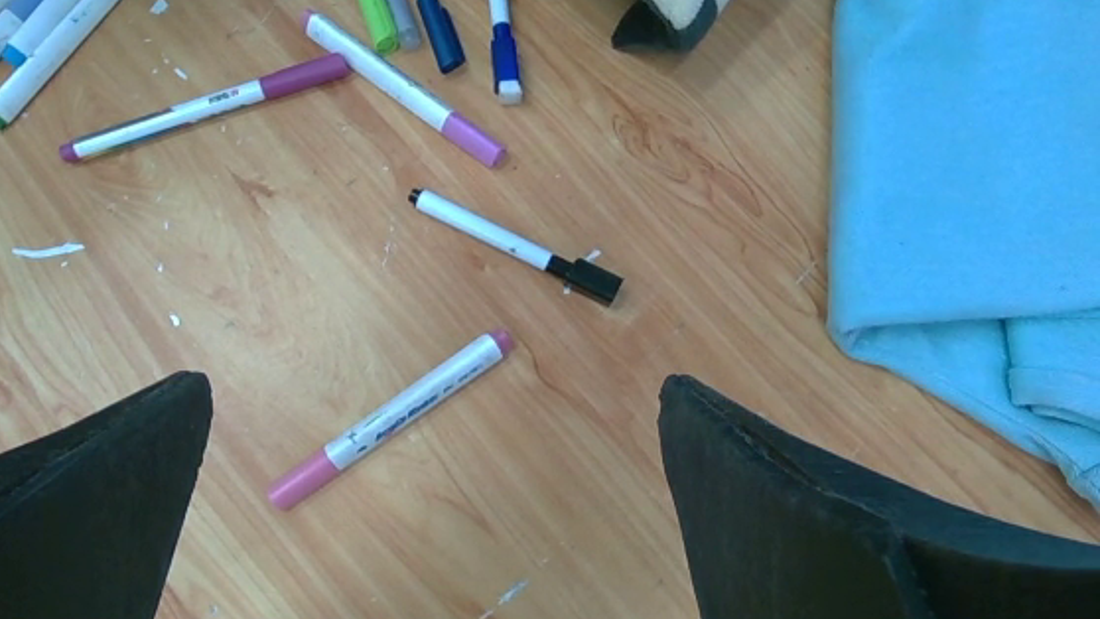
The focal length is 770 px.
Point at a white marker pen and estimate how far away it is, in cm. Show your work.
Pixel: (480, 355)
Endpoints: (272, 502), (509, 335)
Apparent size = sqrt((509 - 272)**2 + (502 - 335)**2) = 290 px
Real size ~ 12.3 cm
Distance from the camera = focal length * real size / apparent size = 770 * 12.3 / 290 = 32.7 cm
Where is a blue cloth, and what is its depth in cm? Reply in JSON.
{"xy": [966, 26], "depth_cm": 34.9}
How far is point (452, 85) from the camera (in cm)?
37.6
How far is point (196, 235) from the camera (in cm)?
35.9
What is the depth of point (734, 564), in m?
0.111
